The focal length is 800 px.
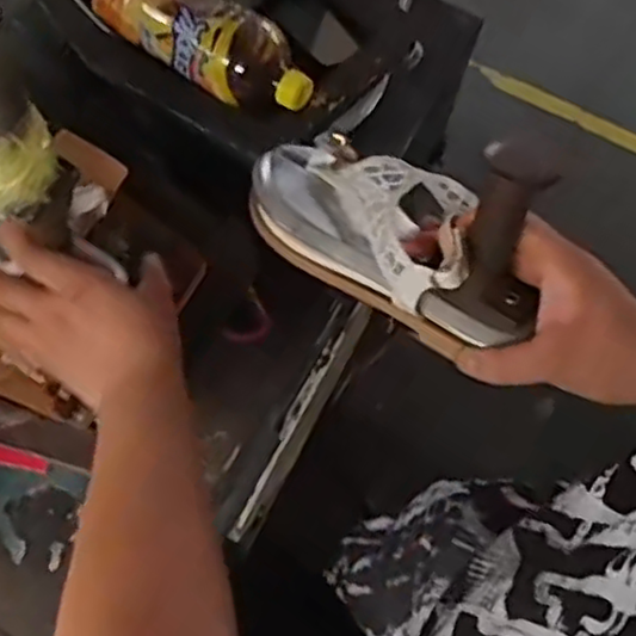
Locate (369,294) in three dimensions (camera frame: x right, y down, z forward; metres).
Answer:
(0.032, -0.015, 0.514)

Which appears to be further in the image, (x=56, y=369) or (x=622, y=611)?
(x=56, y=369)

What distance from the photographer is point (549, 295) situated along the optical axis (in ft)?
1.486

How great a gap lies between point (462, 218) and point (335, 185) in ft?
0.337

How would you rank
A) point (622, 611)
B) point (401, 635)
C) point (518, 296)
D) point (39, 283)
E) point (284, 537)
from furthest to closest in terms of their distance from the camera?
point (284, 537), point (401, 635), point (39, 283), point (518, 296), point (622, 611)

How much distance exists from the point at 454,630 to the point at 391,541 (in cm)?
42.5

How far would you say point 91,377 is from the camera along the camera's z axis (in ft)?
1.694

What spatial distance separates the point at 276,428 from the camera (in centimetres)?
92.2

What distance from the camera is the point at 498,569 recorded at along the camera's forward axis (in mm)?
392

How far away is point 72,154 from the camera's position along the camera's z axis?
25.38 inches

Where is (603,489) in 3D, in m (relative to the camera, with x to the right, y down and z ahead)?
(0.124, 0.074, 0.363)

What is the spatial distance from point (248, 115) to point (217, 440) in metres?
0.295

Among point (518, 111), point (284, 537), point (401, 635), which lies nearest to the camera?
point (401, 635)

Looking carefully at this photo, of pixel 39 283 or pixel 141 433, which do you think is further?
pixel 39 283

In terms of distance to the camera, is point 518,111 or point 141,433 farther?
point 518,111

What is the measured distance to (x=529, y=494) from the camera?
2.211ft

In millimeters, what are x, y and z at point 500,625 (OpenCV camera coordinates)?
(75, 127, 346)

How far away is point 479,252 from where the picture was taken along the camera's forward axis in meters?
0.449

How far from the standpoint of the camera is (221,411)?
894 mm

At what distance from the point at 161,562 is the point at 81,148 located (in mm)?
375

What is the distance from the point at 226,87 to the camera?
2.241ft

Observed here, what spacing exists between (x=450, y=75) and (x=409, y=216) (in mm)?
503

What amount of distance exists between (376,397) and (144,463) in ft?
3.477
